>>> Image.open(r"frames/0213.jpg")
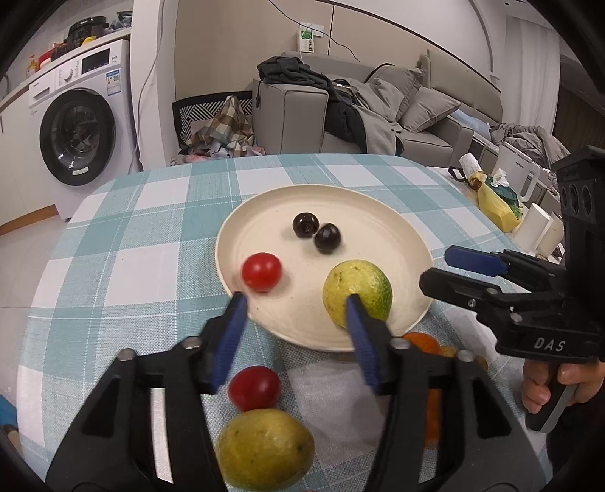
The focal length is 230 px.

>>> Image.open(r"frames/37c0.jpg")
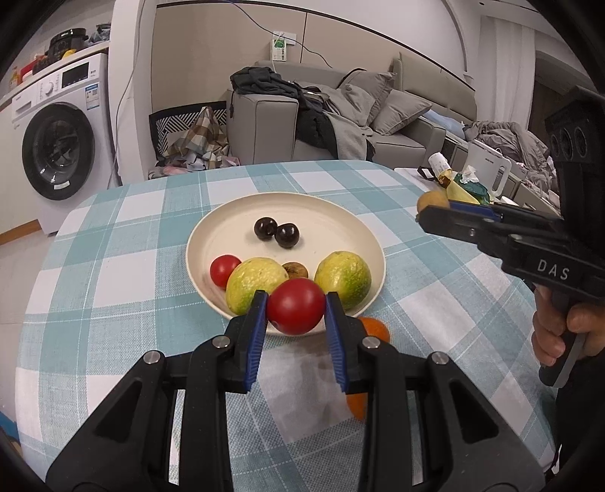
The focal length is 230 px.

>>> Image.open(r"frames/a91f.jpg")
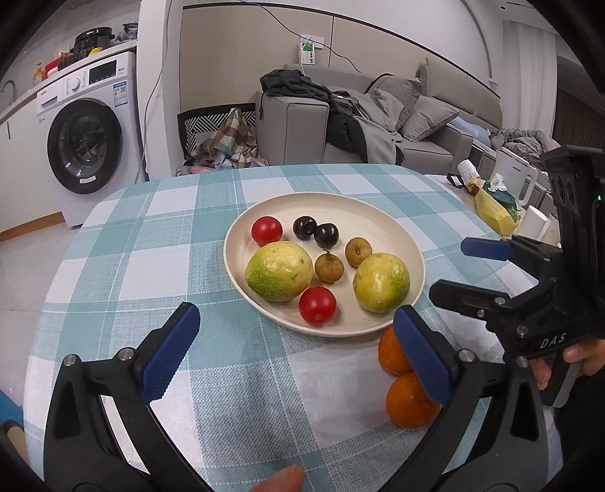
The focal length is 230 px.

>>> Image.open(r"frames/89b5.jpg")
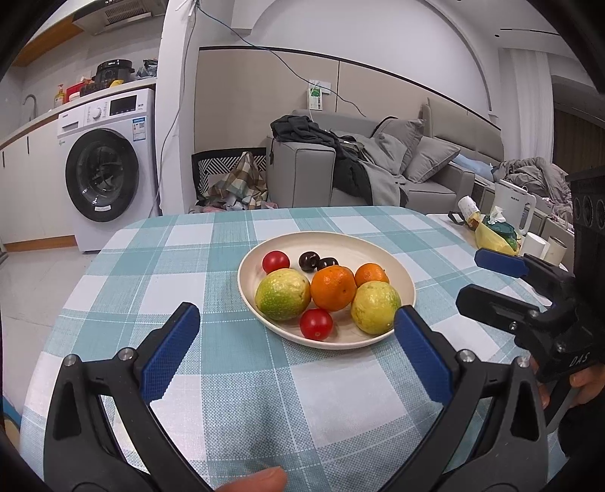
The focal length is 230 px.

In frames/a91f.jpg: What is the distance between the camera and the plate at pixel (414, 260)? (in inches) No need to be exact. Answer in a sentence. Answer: The plate at pixel (414, 260) sits 8 in from the camera.
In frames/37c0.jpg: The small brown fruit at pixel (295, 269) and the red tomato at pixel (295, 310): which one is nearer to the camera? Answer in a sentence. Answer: For the small brown fruit at pixel (295, 269) versus the red tomato at pixel (295, 310), closer to the camera is the red tomato.
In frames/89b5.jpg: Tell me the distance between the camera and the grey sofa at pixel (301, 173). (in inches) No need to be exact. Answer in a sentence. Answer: The range from the camera to the grey sofa at pixel (301, 173) is 37 in.
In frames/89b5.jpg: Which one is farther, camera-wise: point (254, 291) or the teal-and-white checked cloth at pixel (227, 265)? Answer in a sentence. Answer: Of the pair point (254, 291) and the teal-and-white checked cloth at pixel (227, 265), the one farther out is the teal-and-white checked cloth at pixel (227, 265).
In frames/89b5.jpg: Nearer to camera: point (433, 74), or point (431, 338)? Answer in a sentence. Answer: In the comparison between point (433, 74) and point (431, 338), the closer to the camera is point (431, 338).
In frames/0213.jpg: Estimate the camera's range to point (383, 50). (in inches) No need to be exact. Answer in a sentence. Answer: From the lens, point (383, 50) is about 50 in away.
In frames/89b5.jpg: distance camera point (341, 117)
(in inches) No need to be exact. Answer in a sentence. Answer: Measured from the camera, point (341, 117) is 59 in away.
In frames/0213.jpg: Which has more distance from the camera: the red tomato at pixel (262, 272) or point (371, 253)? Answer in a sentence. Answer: Of point (371, 253) and the red tomato at pixel (262, 272), the one farther from the camera is point (371, 253).
